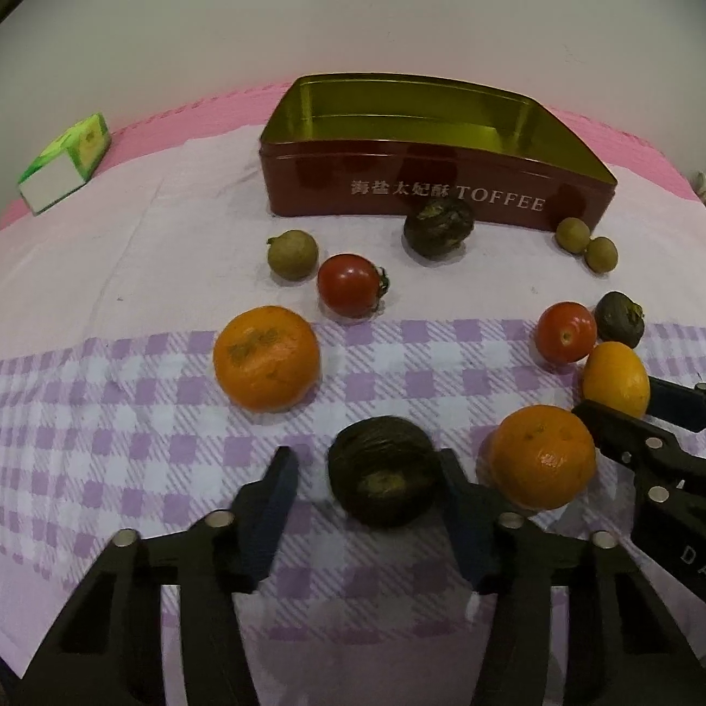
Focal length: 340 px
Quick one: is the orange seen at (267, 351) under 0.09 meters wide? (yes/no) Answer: yes
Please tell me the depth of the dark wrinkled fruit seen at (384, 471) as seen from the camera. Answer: 0.104 meters
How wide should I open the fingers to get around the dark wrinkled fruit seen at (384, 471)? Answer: 0.037 meters
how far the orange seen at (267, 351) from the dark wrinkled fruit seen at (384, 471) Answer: 0.057 meters
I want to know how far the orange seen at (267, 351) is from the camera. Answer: 0.115 meters
